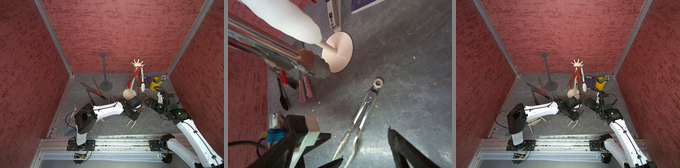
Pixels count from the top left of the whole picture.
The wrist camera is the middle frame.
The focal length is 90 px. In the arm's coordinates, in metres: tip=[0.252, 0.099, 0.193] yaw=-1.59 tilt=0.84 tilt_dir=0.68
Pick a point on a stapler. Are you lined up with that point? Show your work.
Stapler: pixel (334, 14)
Going straight down, the gripper lands at: (383, 113)
Gap right in the image: about -0.127 m
Gap up in the image: about 0.294 m
Image right, in the arm's axes = (cos(yaw), sin(yaw)) = (cos(-1.59), sin(-1.59)) = (-0.019, -1.000)
Image up, in the arm's axes = (-sin(yaw), cos(yaw)) = (1.000, -0.019)
Move = gap right * image right + gap up * image up = -0.127 * (-0.019, -1.000) + 0.294 * (1.000, -0.019) = (0.296, 0.121) m
Goal = tip + move = (0.252, 0.099) + (0.296, 0.121) = (0.548, 0.220) m
Length of the move = sqrt(0.296^2 + 0.121^2) = 0.320 m
Lined up (within 0.02 m)? 0.320 >= 0.02, so no
